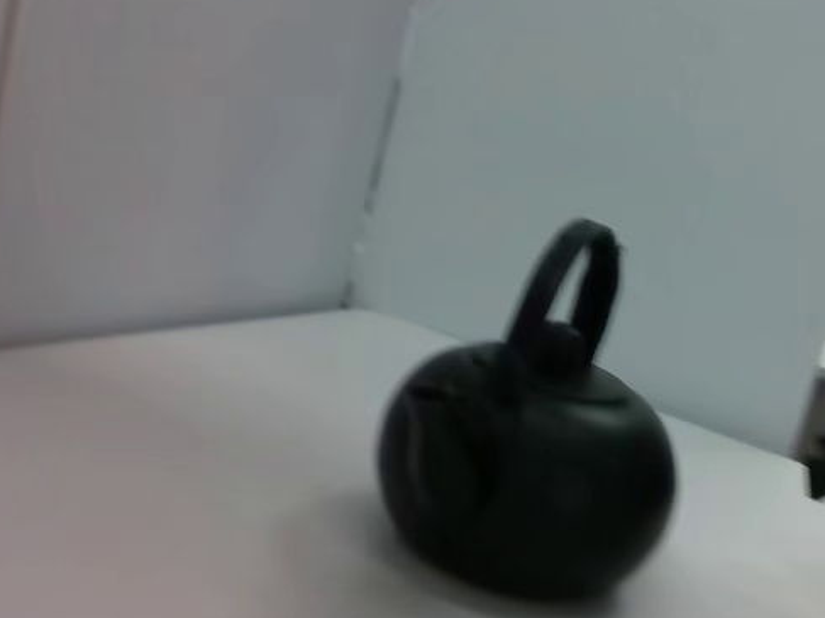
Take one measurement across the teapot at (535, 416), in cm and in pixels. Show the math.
Physical size ≈ 11.6 cm
Edge pixels: (467, 345), (656, 541)
Size in the image = √((656 − 467)² + (541 − 345)²) = 272 px
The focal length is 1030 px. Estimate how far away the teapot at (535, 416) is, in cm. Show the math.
Distance = focal length × physical size / size in the image = 1030 × 11.6 / 272 = 43.9 cm
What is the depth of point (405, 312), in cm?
93.0
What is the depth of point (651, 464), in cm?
43.0
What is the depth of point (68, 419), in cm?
49.9
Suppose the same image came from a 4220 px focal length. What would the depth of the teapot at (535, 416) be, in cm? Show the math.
Distance = focal length × physical size / size in the image = 4220 × 11.6 / 272 = 180.0 cm
